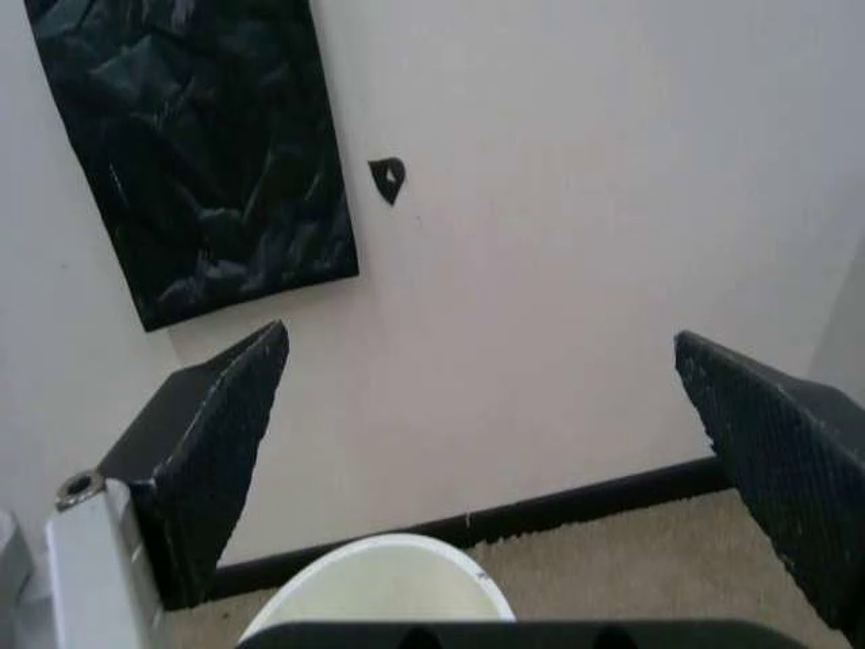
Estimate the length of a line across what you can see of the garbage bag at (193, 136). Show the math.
True size ≈ 29.0 cm
Opposite edges: (83, 166), (327, 100)
Size in the image = √((327 − 83)² + (166 − 100)²) = 253 px
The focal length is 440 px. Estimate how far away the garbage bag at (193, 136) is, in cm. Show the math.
Distance from the camera = focal length × true size / size in the image = 440 × 29.0 / 253 = 50.4 cm
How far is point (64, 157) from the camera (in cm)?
56.2
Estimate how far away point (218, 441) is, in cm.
8.3
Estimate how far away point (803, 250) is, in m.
0.610
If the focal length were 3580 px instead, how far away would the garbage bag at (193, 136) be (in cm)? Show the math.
Distance from the camera = focal length × true size / size in the image = 3580 × 29.0 / 253 = 410.4 cm
